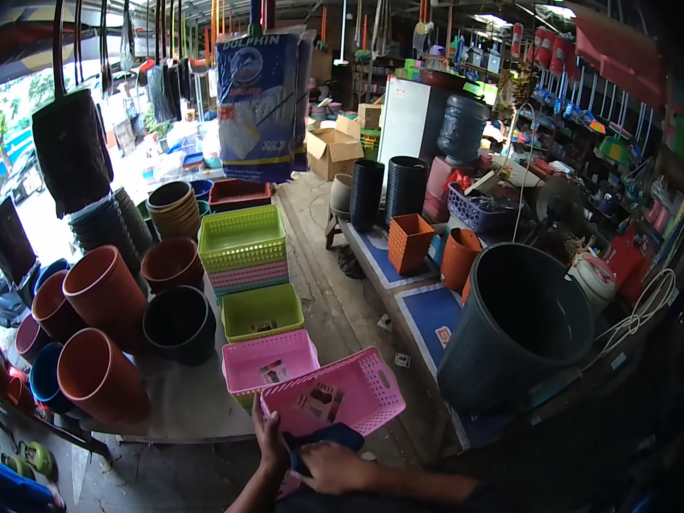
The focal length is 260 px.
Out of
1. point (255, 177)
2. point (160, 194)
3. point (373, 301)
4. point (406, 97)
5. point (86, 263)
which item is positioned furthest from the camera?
point (373, 301)

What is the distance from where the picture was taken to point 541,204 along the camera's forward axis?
3.559 feet

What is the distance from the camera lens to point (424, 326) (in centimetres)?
126.7

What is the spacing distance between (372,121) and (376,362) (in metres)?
3.045

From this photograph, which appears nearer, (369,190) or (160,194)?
(160,194)

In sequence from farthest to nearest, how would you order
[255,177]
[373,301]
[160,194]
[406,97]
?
1. [373,301]
2. [406,97]
3. [160,194]
4. [255,177]

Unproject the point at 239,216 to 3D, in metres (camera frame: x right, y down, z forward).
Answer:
(-0.371, -0.149, 0.904)

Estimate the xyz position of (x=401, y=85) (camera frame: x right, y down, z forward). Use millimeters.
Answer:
(425, -1177, 1508)

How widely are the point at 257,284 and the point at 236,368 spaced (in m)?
0.298

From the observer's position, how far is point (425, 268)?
1.522m

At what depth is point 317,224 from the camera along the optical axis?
263.9cm

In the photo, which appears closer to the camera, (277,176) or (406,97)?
(277,176)

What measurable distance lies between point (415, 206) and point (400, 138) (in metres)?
0.601

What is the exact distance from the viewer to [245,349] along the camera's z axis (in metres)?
0.752

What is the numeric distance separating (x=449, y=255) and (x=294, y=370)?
2.985ft

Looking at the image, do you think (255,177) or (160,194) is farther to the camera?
(160,194)

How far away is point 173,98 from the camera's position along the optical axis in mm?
852

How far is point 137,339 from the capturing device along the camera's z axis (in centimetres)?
90.1

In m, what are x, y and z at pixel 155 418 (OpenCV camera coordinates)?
(-0.755, 0.673, 0.726)

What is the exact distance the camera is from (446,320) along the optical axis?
1278mm

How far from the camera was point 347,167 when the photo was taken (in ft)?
10.624

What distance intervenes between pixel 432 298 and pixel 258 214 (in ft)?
3.312

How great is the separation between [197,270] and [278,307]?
1.724 feet
